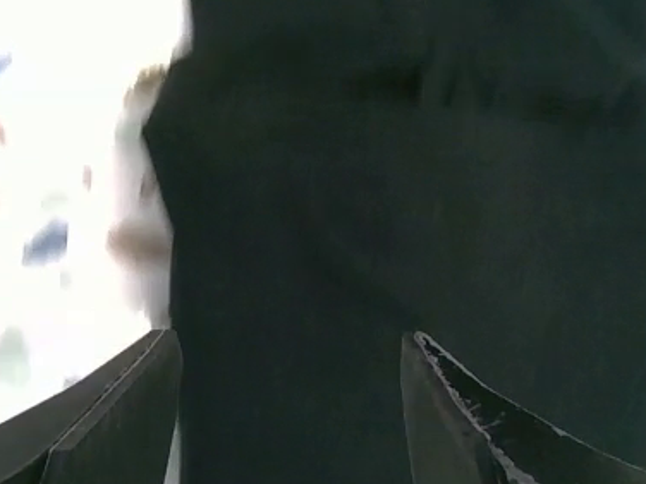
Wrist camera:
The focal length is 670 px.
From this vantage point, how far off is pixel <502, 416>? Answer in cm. Roughly 9.5cm from the viewpoint.
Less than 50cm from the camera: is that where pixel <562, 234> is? Yes.
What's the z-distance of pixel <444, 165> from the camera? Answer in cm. About 27.5cm.
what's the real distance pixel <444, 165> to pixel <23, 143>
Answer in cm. Close to 15.8cm.
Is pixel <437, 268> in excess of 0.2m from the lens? Yes.
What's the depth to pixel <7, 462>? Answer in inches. About 3.1in.
